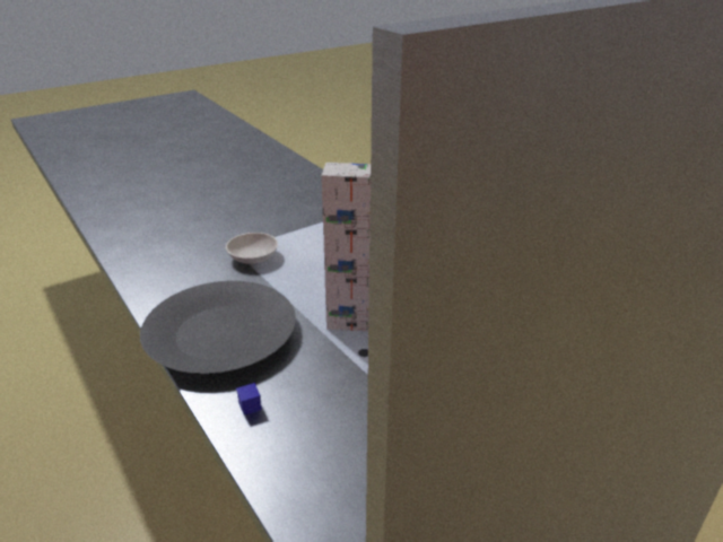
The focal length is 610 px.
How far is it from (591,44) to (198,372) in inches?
30.25

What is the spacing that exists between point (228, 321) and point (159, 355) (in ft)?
0.464

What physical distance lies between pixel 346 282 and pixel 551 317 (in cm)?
62.0

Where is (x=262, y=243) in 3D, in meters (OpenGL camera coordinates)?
(-0.209, 0.058, -1.286)

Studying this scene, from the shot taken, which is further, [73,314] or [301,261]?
[73,314]

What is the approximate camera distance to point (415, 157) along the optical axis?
0.872 ft

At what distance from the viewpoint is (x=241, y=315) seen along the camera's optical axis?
1.082 metres

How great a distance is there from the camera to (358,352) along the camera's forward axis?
39.35 inches

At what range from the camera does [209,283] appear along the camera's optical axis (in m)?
1.131

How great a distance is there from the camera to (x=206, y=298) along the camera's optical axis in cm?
111.3

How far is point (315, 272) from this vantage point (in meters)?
1.212

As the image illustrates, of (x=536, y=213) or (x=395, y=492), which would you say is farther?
(x=395, y=492)

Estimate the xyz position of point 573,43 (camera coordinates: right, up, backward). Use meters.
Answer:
(0.102, 0.109, -0.292)

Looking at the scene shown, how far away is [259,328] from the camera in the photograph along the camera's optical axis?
1052 mm

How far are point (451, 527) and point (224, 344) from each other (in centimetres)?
63.6

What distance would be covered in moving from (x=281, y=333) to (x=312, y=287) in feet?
0.564

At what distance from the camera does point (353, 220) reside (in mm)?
939

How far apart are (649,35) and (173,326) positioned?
896 mm

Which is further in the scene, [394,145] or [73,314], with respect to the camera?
[73,314]

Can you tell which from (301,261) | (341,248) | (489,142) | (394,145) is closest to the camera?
(394,145)

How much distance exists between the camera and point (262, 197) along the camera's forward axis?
1.510m

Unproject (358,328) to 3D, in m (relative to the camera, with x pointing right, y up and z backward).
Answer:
(-0.005, -0.098, -1.048)

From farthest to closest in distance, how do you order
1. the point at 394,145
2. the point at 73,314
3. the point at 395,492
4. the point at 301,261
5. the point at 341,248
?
the point at 73,314
the point at 301,261
the point at 341,248
the point at 395,492
the point at 394,145
